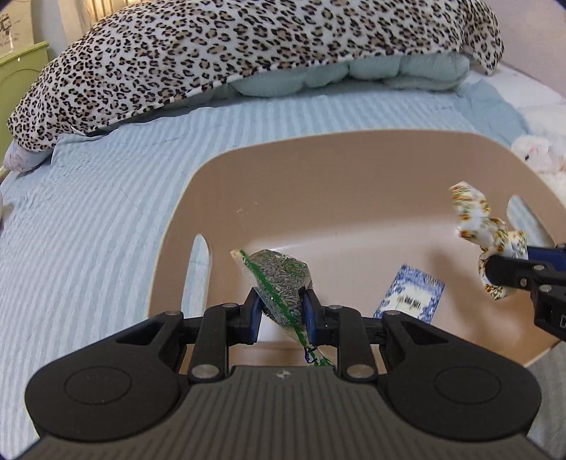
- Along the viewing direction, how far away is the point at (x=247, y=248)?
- 273 mm
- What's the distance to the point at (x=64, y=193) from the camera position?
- 407 mm
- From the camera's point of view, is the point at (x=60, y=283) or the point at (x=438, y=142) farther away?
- the point at (x=60, y=283)
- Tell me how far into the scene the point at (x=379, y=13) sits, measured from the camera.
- 421 mm
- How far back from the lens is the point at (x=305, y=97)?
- 577 mm
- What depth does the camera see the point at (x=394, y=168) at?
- 231 mm
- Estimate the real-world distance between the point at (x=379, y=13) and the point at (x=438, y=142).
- 470 mm
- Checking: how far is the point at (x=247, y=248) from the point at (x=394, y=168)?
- 168 mm
